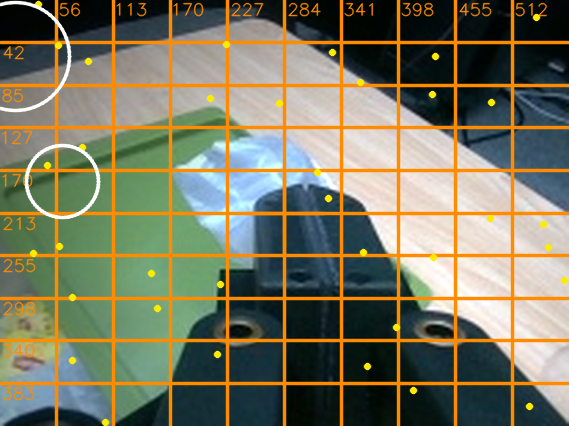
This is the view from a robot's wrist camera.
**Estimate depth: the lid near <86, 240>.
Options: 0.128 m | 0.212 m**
0.212 m

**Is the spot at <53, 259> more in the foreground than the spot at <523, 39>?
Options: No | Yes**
Yes

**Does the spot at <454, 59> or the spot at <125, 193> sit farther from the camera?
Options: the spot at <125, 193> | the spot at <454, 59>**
the spot at <454, 59>

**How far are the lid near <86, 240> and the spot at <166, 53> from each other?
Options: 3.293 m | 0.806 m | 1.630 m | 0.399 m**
0.399 m

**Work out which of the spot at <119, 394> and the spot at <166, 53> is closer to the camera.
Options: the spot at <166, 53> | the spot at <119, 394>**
the spot at <119, 394>

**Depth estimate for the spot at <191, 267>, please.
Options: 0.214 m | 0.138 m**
0.214 m

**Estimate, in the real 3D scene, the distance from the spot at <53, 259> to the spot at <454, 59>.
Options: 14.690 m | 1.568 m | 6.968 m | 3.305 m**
1.568 m

